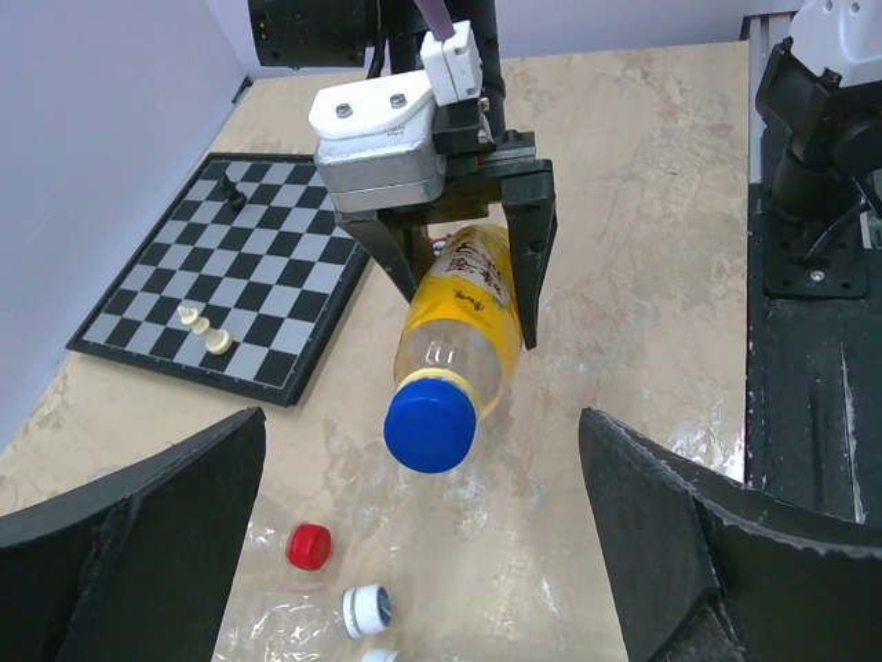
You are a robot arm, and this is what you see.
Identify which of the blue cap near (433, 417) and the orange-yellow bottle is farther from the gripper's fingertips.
the orange-yellow bottle
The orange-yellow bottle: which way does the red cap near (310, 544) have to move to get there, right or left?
right
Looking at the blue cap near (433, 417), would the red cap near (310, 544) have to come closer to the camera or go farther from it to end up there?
closer
